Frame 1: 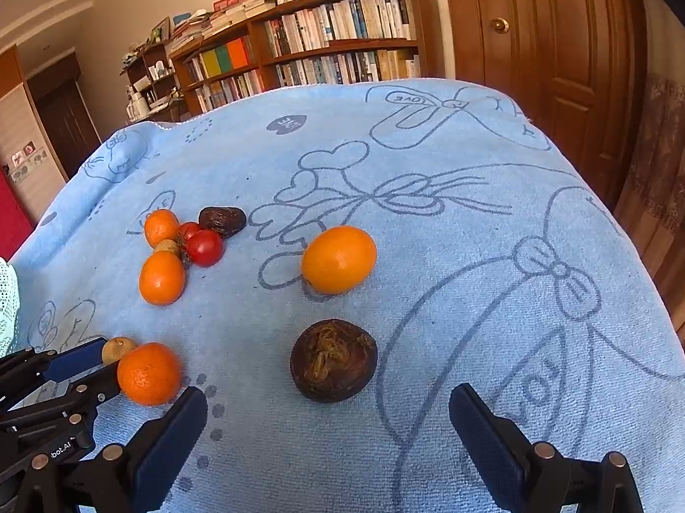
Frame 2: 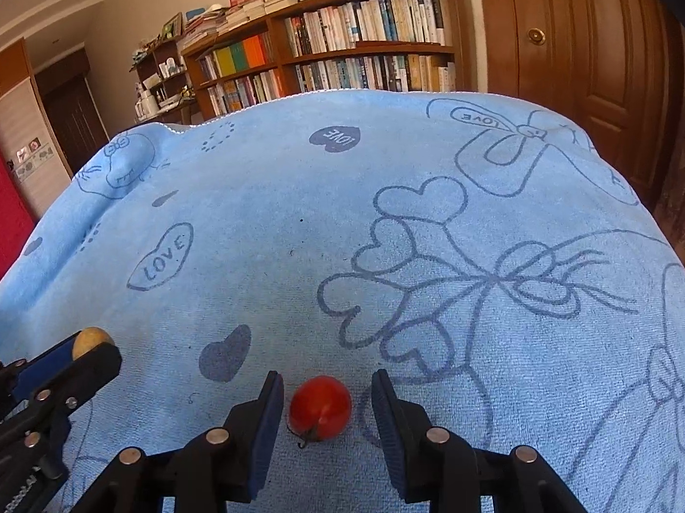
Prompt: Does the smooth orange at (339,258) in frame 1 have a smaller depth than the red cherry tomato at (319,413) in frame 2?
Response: No

